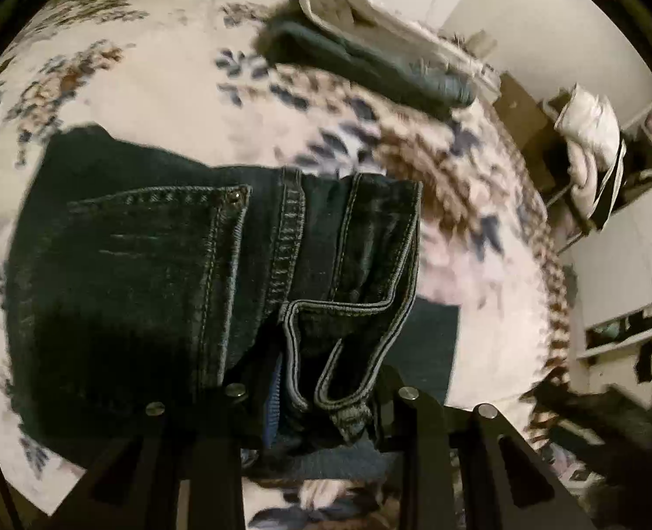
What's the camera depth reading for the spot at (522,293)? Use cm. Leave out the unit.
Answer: 23.4
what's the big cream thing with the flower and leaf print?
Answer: a floral bed cover
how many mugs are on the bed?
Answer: There are no mugs on the bed.
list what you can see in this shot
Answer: Dark denim clothing, a floral bedspread, some folded clothes at the top, a white cloth off to the right, shelving and black gripper parts.
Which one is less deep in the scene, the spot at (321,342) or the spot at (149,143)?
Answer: spot at (321,342)
